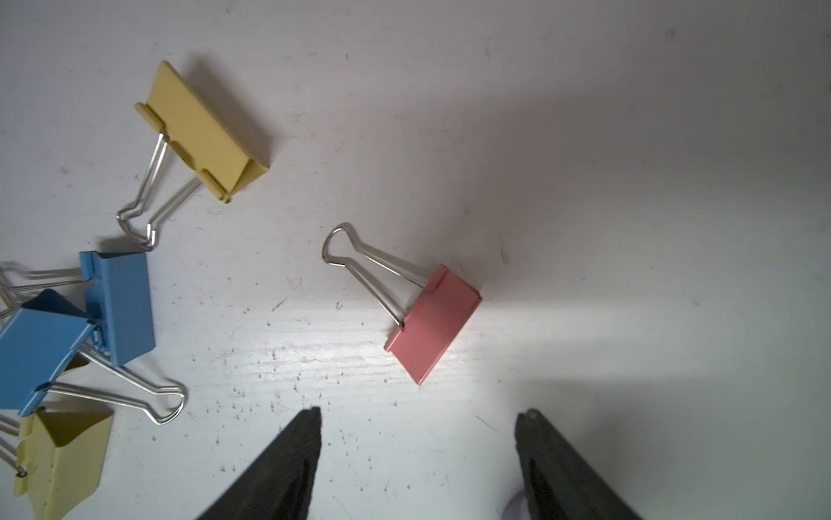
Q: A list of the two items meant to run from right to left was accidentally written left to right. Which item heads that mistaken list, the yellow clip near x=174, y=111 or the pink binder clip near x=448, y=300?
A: the yellow clip
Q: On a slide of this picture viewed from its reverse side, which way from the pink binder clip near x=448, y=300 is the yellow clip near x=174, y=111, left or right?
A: right
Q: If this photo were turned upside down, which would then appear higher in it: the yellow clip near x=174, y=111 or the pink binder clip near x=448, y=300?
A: the pink binder clip
